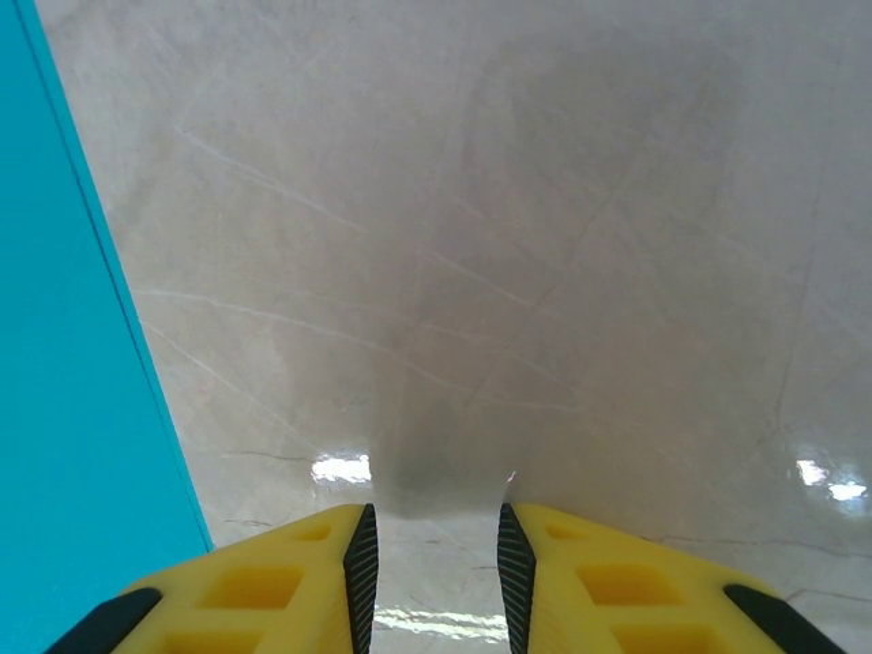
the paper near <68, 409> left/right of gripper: left
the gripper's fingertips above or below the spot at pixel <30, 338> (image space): below
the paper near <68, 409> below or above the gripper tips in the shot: above
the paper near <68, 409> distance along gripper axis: 3 cm
